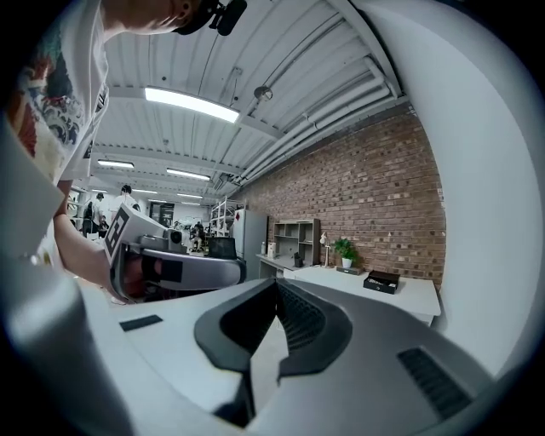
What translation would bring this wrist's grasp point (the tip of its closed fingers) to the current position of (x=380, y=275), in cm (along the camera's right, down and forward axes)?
(85.6, 42.4, 72.6)

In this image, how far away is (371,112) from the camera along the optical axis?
1103mm

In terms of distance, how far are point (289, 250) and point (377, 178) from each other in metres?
1.64

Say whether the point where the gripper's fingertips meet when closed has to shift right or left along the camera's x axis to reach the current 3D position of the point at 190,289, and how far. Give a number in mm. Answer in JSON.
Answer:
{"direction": "left", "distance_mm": 67}

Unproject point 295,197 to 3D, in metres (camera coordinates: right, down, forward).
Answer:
(0.325, -0.342, 2.181)

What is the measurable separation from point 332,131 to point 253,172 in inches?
80.21

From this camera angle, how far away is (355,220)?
132.2cm

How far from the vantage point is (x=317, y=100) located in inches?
55.18

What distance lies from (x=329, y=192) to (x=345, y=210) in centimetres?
34.1

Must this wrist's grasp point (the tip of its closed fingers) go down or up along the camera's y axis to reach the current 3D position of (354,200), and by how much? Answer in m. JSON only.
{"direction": "up", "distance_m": 0.243}

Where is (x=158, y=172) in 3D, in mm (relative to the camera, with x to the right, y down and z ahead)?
(-4090, -1561, 3461)

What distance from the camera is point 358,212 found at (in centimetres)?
130.5

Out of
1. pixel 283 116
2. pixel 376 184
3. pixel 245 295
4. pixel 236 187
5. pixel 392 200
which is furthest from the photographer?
pixel 236 187

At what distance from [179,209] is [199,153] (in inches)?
105.97

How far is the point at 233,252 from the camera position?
2.21 meters

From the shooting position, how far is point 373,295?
0.66 metres

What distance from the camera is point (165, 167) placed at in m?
3.17

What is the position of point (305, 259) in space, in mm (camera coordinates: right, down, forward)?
(424, 614, 1803)

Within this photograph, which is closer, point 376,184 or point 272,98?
point 376,184

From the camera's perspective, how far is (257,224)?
8.550 ft

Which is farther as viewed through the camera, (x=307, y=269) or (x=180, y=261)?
(x=307, y=269)

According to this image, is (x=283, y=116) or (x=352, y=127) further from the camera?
(x=283, y=116)

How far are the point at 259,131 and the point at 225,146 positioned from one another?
117.5 cm

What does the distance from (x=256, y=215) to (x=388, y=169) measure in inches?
89.30

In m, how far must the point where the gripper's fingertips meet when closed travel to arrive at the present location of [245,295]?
0.03

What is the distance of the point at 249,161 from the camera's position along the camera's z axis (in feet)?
10.73

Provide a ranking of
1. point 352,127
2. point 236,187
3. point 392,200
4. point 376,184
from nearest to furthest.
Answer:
point 392,200
point 376,184
point 352,127
point 236,187
